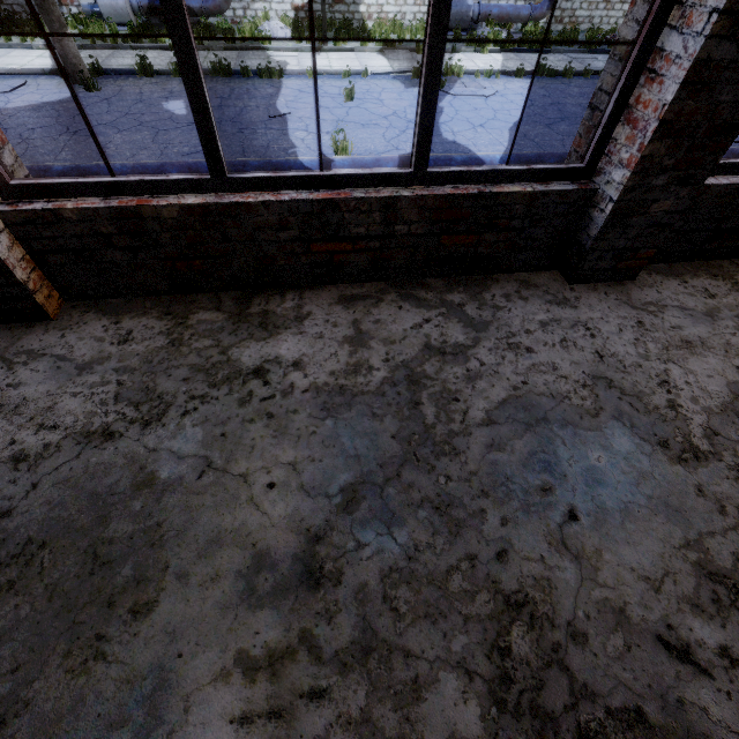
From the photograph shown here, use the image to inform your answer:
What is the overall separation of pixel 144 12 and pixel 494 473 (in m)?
21.0

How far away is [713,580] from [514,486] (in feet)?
3.01

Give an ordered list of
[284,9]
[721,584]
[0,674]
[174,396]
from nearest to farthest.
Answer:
1. [0,674]
2. [721,584]
3. [174,396]
4. [284,9]

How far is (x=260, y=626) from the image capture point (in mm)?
1525

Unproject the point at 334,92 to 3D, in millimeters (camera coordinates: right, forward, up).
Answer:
(-964, 10117, 7572)

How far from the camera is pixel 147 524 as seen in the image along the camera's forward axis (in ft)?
5.78

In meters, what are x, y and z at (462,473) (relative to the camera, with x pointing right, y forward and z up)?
(0.50, 1.98, -0.56)

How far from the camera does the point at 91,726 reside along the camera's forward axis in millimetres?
1323

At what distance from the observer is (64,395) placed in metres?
2.21

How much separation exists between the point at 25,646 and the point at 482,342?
2752mm

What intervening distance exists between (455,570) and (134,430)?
1848 millimetres

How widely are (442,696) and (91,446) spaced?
2.06 meters

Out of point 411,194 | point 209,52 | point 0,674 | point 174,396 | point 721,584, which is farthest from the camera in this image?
point 209,52

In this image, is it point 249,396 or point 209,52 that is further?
point 209,52

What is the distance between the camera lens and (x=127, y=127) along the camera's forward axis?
805 cm

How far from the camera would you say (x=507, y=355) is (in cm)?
253

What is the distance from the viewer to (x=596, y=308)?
287 centimetres

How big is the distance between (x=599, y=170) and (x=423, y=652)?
10.3 feet

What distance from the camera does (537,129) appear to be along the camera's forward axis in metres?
8.80

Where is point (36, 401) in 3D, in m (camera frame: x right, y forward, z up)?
(-1.96, 2.18, -0.19)

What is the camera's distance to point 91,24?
13.2m

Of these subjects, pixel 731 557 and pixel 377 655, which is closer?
pixel 377 655
